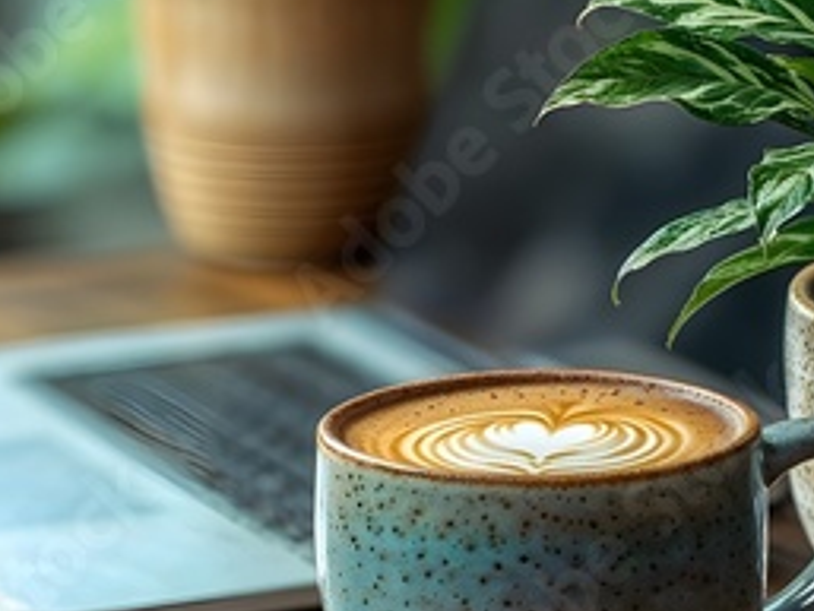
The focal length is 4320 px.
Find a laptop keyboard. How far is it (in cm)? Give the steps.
Location: (229, 425)
Edges: (39, 381), (311, 441)
Apparent span = sqrt((311 - 39)**2 + (441 - 381)**2) = 279 px
Real span ~ 7.6 cm
Distance = focal length * real span / apparent span = 4320 * 7.6 / 279 = 117.7 cm
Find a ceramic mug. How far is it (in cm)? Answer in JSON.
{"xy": [571, 568], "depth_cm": 89.2}
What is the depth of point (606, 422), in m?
0.94
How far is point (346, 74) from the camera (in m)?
1.32
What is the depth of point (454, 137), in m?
1.29
